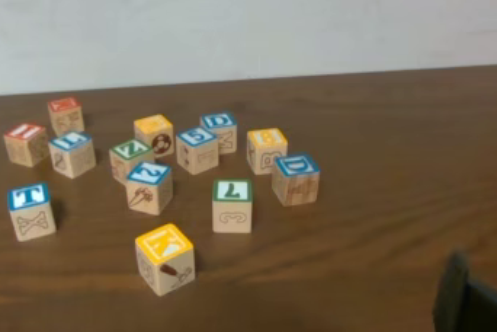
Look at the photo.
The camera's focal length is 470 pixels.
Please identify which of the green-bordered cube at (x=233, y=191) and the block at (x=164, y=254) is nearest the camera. the block
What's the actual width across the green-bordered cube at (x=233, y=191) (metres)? 0.029 m
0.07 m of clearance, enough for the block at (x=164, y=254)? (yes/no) yes
